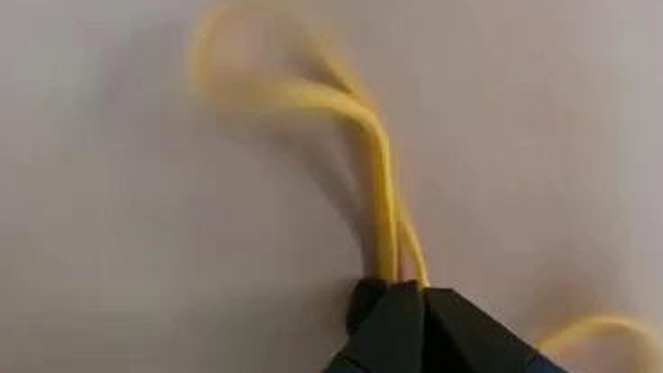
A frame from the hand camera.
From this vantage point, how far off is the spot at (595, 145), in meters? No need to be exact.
0.11 meters
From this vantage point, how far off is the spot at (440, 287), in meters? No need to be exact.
0.11 meters
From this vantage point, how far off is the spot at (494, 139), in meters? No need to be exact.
0.11 meters
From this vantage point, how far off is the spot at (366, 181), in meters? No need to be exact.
0.11 meters
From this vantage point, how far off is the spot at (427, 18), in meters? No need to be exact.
0.11 meters
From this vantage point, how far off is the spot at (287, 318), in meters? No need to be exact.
0.11 meters
